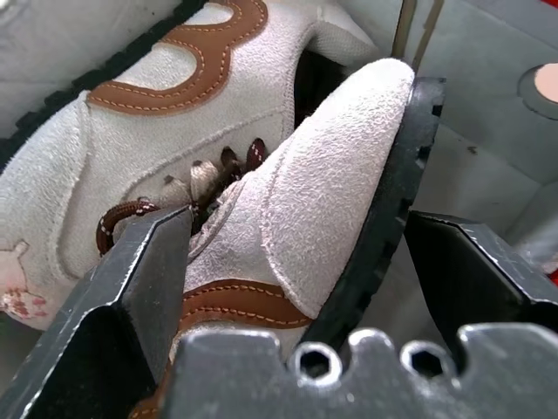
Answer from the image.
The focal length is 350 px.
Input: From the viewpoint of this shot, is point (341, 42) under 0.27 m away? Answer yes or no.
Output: yes
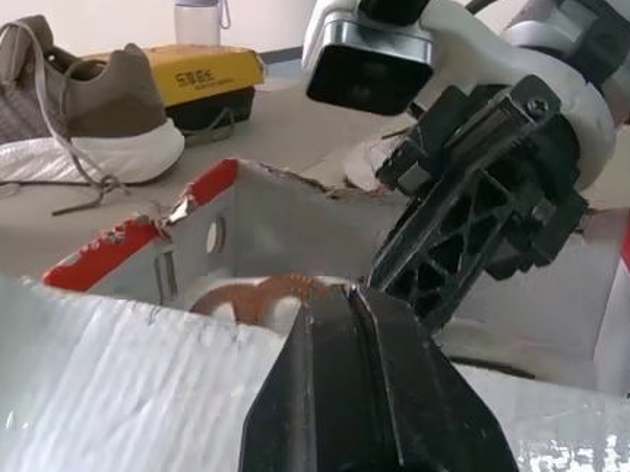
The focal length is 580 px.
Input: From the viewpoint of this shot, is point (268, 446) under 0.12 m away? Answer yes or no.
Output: yes
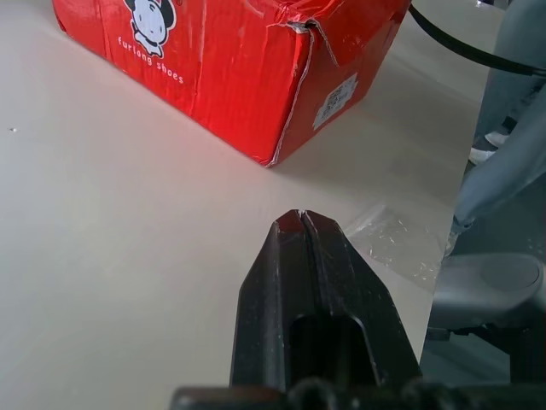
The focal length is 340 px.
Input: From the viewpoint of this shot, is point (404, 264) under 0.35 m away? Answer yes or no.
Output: yes
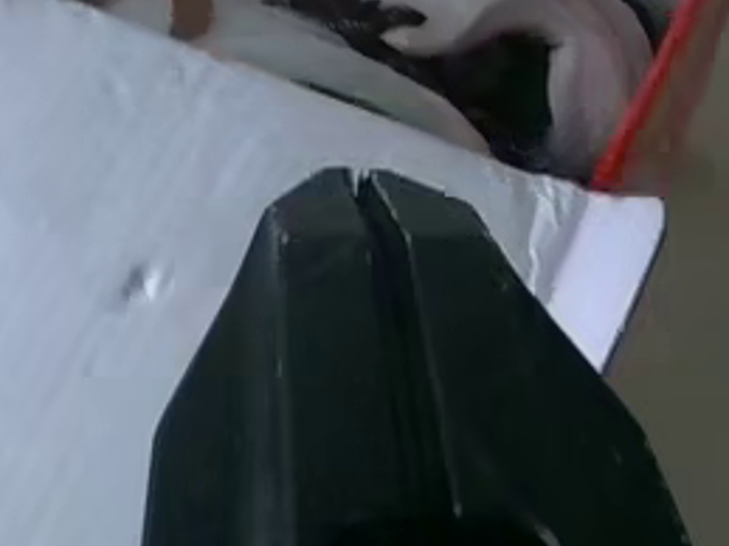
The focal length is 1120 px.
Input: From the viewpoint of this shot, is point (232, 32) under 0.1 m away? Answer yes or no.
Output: no
